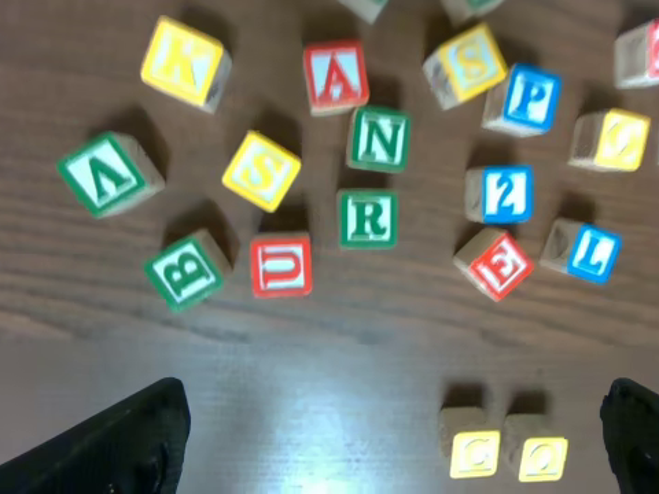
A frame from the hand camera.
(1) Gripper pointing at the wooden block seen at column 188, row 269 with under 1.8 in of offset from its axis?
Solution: no
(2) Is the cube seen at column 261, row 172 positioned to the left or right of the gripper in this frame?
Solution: left
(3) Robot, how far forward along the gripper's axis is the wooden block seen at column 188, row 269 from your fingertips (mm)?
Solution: 125 mm
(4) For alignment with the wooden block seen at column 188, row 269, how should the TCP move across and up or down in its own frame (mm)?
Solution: left by 102 mm, down by 36 mm
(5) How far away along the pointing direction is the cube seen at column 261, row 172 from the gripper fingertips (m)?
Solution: 0.147 m
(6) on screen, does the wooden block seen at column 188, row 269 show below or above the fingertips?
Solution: above
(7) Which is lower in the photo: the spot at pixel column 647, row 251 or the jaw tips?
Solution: the jaw tips
